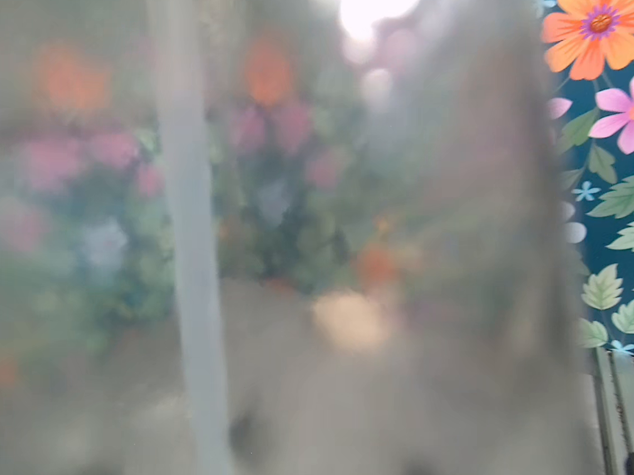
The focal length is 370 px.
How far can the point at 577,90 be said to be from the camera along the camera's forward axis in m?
0.569

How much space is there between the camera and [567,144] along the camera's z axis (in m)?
0.596

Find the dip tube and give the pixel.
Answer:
(195, 277)

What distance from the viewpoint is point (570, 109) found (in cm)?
58.0

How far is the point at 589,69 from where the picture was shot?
558 millimetres

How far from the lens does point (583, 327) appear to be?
0.663 m

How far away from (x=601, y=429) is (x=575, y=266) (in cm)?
22.5

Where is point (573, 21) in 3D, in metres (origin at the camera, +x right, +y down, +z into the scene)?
(0.321, -0.255, 0.549)

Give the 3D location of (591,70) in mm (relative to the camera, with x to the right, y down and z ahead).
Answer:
(350, -200, 558)

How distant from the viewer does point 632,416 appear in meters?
0.542

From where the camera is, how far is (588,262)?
632mm

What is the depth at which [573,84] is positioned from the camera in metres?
0.570

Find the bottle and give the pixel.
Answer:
(7, 277)
